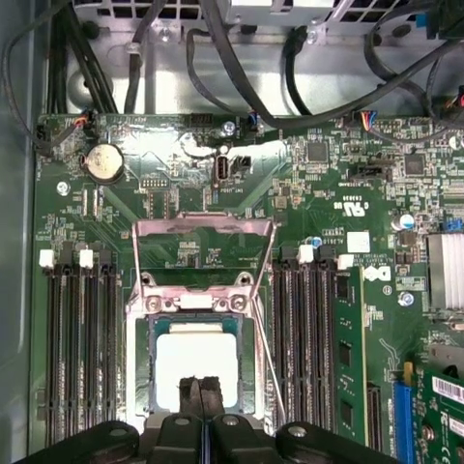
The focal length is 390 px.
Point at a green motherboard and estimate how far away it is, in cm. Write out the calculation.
Position in the image: (292, 236)
Edge pixels: (32, 281), (431, 291)
Apparent size = sqrt((431 - 32)^2 + (291 - 281)^2) = 399 px
Actual size: about 22.6 cm
Distance from the camera = focal length * actual size / apparent size = 390 * 22.6 / 399 = 22.1 cm
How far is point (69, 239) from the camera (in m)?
0.215
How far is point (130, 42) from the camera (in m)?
0.238
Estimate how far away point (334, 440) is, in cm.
9.9
